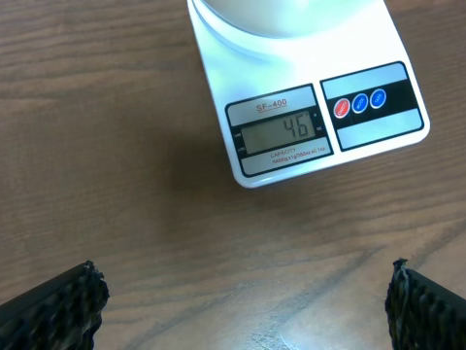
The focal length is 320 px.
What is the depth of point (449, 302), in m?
0.075
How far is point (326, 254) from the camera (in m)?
0.225
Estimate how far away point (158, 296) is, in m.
0.217
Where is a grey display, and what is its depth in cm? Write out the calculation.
Pixel: (288, 129)
Endpoints: (243, 141), (312, 123)
Apparent size = √((312 - 243)² + (141 - 123)²) = 71 px
Actual size ≈ 5.1 cm
Distance = focal length × actual size / apparent size = 320 × 5.1 / 71 = 23.0 cm
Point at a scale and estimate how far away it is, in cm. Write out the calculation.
Pixel: (318, 101)
Endpoints: (212, 96), (402, 44)
Apparent size = √((402 - 212)² + (96 - 44)²) = 197 px
Actual size ≈ 14.9 cm
Distance = focal length × actual size / apparent size = 320 × 14.9 / 197 = 24.2 cm
